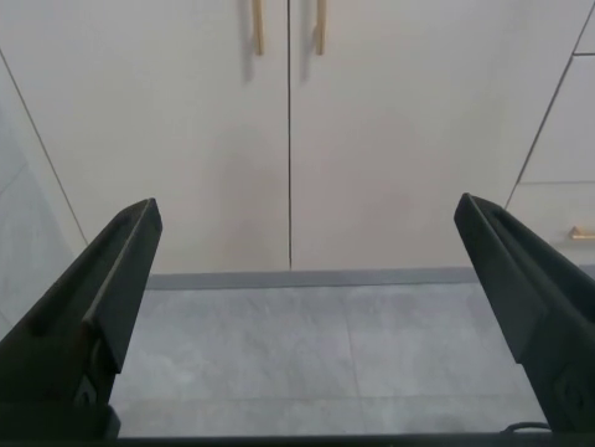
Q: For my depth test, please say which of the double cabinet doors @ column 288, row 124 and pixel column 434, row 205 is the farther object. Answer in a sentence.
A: Comparing how far the double cabinet doors @ column 288, row 124 and pixel column 434, row 205 are from the camera, the farther is pixel column 434, row 205.
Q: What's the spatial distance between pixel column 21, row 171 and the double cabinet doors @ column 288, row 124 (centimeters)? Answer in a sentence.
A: The direct distance between pixel column 21, row 171 and the double cabinet doors @ column 288, row 124 works out to 43.2 centimeters.
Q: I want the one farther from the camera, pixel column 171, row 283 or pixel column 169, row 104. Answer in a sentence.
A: Comparing how far pixel column 171, row 283 and pixel column 169, row 104 are from the camera, the farther is pixel column 171, row 283.
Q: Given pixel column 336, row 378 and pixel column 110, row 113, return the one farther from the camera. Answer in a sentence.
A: As for pixel column 336, row 378 and pixel column 110, row 113, the farther away is pixel column 336, row 378.
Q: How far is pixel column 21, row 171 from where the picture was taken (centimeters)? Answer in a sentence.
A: The estimated depth of pixel column 21, row 171 from the camera is 61.8 centimeters.
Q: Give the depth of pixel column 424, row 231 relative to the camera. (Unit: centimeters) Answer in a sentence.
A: The depth of pixel column 424, row 231 is 81.0 centimeters.
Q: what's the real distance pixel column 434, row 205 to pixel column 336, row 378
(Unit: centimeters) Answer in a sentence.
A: The real-world distance between pixel column 434, row 205 and pixel column 336, row 378 is approximately 39.1 centimeters.
